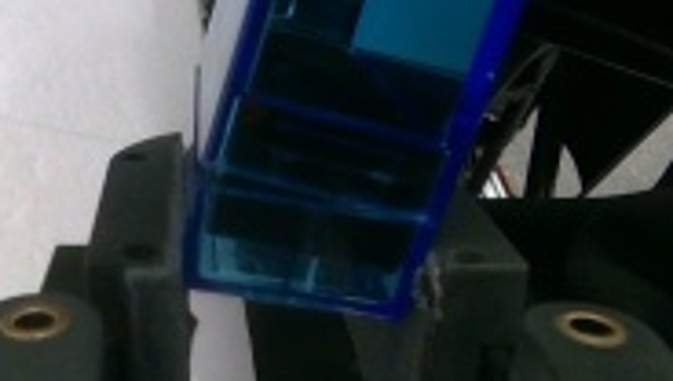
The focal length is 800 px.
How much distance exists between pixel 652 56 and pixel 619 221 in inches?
3.01

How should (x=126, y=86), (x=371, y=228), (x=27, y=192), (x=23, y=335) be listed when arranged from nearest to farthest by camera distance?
(x=23, y=335)
(x=371, y=228)
(x=27, y=192)
(x=126, y=86)

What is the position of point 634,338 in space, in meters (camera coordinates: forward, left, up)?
(0.083, -0.029, -0.015)

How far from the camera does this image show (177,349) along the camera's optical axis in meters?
0.08

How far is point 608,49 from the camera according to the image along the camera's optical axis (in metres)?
0.38

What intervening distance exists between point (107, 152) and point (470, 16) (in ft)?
0.69

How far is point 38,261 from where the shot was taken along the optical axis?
22.9cm

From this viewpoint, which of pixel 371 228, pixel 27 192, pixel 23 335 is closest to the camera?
pixel 23 335

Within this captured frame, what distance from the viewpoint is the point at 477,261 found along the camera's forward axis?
9.1 cm

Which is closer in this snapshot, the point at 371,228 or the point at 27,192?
the point at 371,228

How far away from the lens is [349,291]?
0.311 ft

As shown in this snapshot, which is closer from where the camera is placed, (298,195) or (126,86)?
(298,195)

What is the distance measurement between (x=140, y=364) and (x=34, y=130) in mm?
206

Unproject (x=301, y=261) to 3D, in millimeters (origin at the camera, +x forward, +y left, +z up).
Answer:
(94, 4, -8)

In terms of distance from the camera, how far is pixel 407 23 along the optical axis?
3.47 inches

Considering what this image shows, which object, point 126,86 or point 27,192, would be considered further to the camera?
point 126,86

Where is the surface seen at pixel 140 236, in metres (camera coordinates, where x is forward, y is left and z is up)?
(0.088, 0.022, -0.005)

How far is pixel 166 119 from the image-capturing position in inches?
11.97

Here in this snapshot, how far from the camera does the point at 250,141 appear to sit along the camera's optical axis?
91 millimetres

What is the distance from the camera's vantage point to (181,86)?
323 mm

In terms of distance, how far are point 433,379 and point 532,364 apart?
0.01 meters

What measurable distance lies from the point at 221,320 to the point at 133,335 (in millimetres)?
165

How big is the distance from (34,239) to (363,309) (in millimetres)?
168
